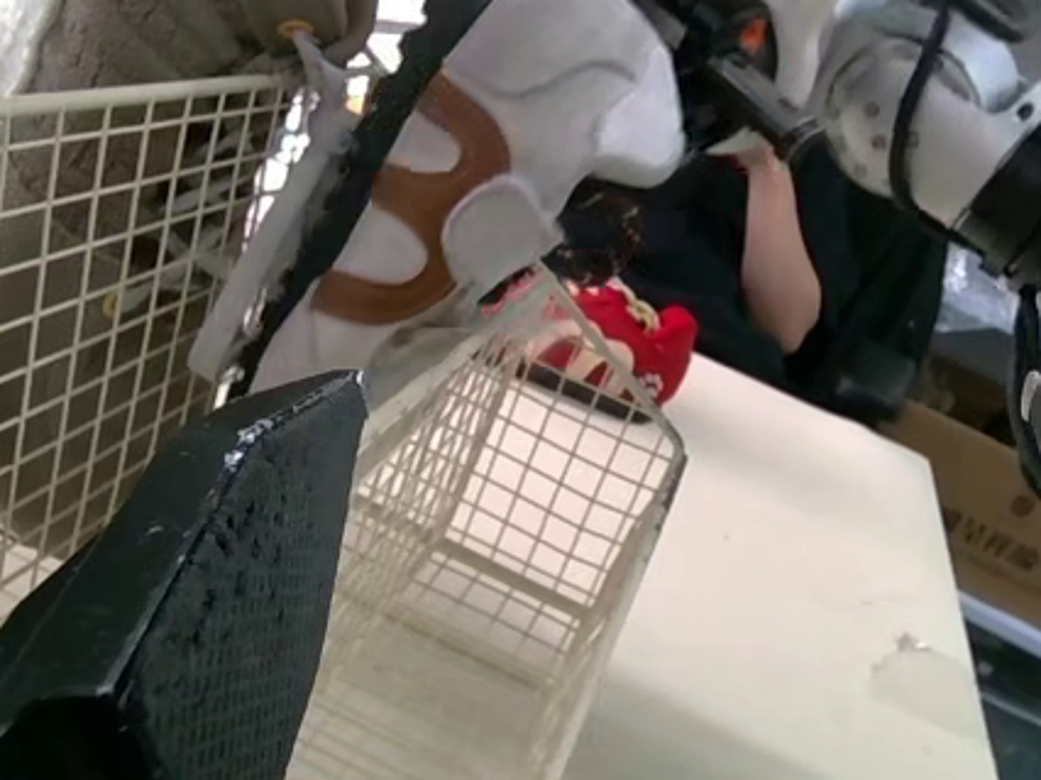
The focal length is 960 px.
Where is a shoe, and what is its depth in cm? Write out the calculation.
Pixel: (543, 96)
Endpoints: (286, 288), (638, 12)
Size in pixels = √((638 - 286)² + (288 - 12)²) = 447 px
True size ≈ 10.0 cm
Distance from the camera = focal length × true size / size in pixels = 960 × 10.0 / 447 = 21.5 cm
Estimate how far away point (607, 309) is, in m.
0.539
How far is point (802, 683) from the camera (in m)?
0.408
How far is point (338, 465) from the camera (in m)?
0.092
